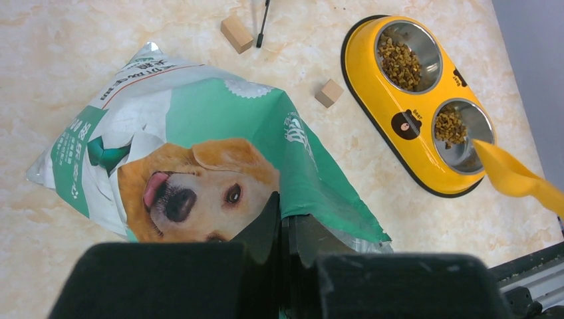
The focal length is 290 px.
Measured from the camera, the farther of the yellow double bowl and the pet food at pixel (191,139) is the yellow double bowl.
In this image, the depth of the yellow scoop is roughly 38.5 centimeters.
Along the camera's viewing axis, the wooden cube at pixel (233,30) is 44.3 centimeters out.
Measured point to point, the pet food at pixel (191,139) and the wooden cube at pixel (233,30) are 30.9 centimeters apart.
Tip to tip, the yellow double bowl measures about 36.7 centimeters.
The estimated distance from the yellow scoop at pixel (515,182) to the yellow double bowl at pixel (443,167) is 11.2 centimeters.
